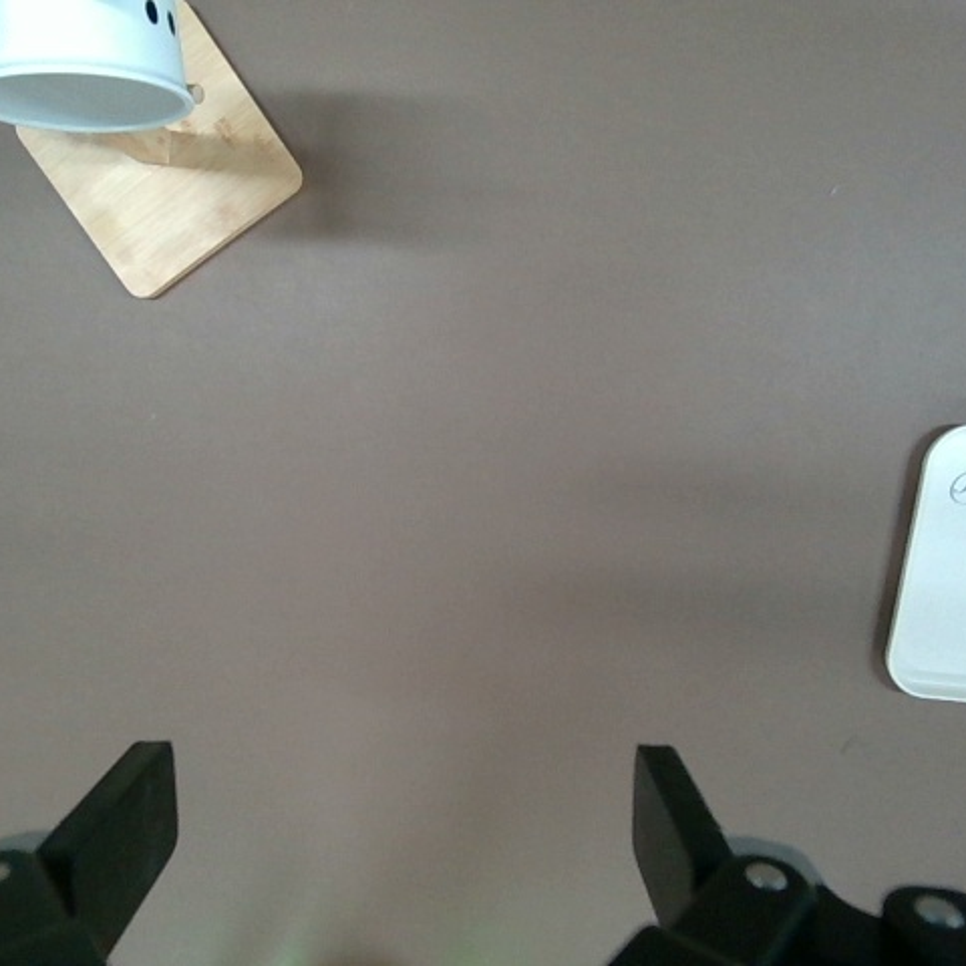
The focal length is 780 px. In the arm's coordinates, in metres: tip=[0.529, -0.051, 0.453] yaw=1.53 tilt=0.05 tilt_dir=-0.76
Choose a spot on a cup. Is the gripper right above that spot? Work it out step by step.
Cup: pixel (59, 65)
Where the gripper would land: (460, 496)
Offset right in the picture ≈ -0.147 m
Offset up in the picture ≈ 0.214 m
Picture right, in the arm's axes = (cos(yaw), sin(yaw)) = (cos(1.53), sin(1.53)) = (0.041, 0.999)
Picture up, in the arm's axes = (-sin(yaw), cos(yaw)) = (-0.999, 0.041)
Move = offset right × picture right + offset up × picture up = -0.147 × (0.041, 0.999) + 0.214 × (-0.999, 0.041) = (-0.220, -0.138) m
New position = tip + move = (0.529, -0.051) + (-0.220, -0.138) = (0.309, -0.189) m
Length of the move = √((-0.220)² + (-0.138)²) = 0.260 m
Lined up (within 0.02 m)? 0.260 ≥ 0.02, so no
